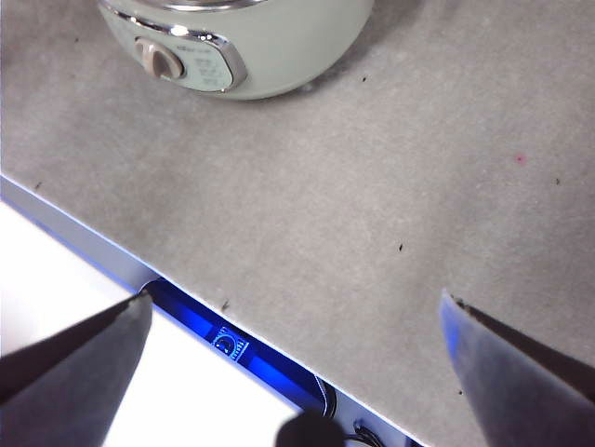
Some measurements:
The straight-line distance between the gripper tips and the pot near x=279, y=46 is 0.247 meters.
